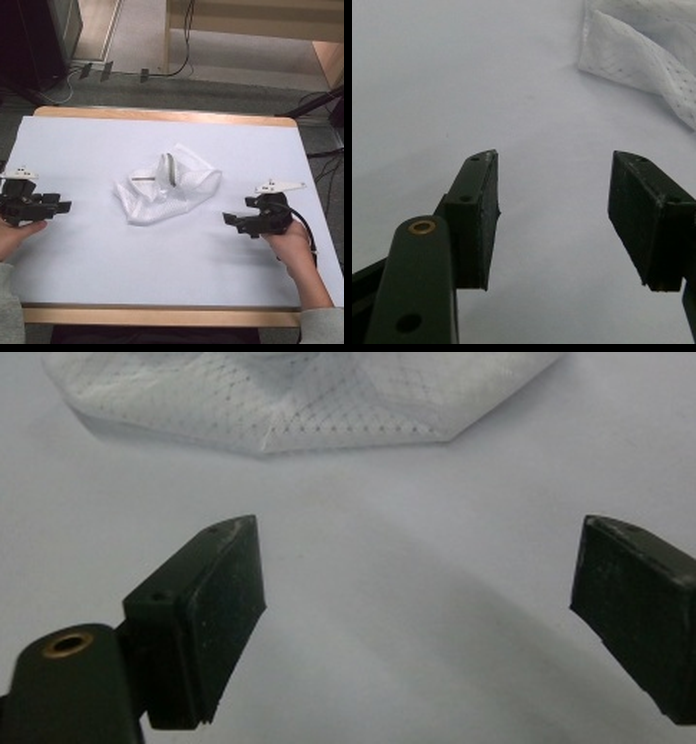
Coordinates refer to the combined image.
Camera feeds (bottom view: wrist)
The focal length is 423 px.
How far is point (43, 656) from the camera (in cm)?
6.0
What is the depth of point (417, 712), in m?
0.126
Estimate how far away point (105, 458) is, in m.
0.206
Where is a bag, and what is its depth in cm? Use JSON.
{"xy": [314, 376], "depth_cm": 18.8}
